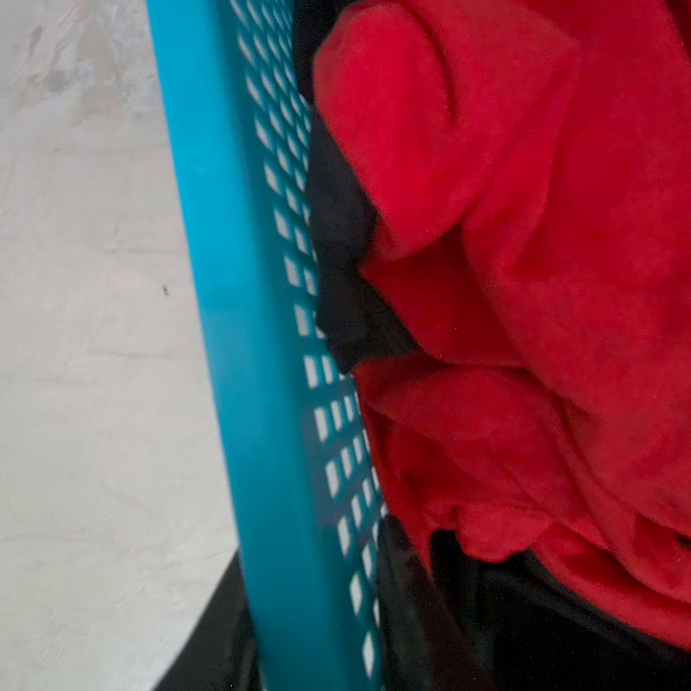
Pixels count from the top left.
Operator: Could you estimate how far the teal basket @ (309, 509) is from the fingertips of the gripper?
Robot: 0.035 m
